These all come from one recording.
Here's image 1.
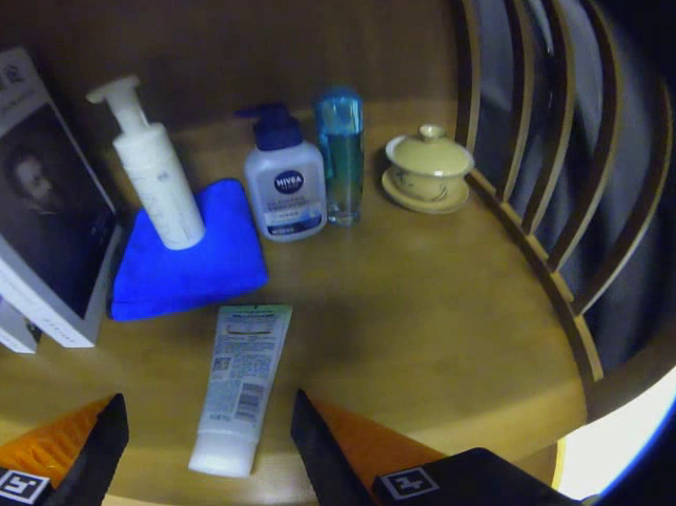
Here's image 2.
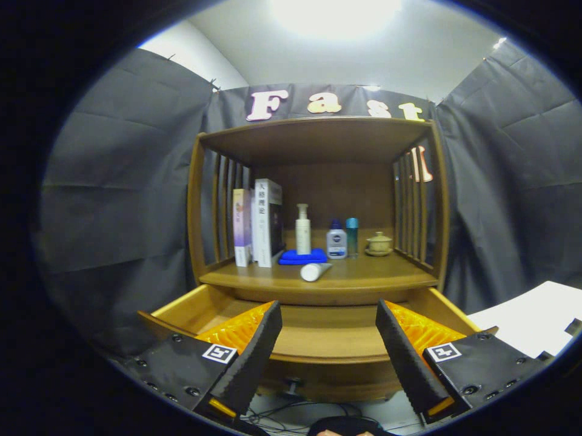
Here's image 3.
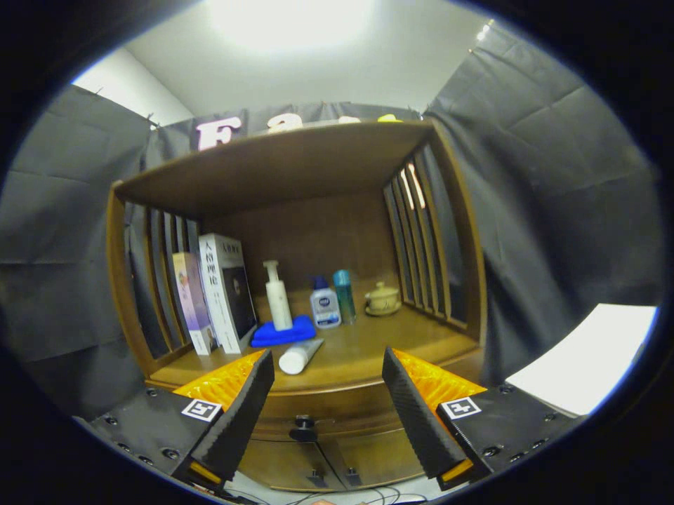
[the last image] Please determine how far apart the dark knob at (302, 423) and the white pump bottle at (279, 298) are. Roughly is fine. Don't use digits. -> three hundred eleven millimetres
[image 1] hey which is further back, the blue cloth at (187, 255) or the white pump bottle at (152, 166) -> the blue cloth
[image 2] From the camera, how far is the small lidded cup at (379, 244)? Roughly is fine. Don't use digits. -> five hundred fifty-six millimetres
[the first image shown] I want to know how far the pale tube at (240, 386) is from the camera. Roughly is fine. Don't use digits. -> one hundred eighty-five millimetres
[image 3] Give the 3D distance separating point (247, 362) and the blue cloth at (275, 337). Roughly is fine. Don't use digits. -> three hundred thirty-three millimetres
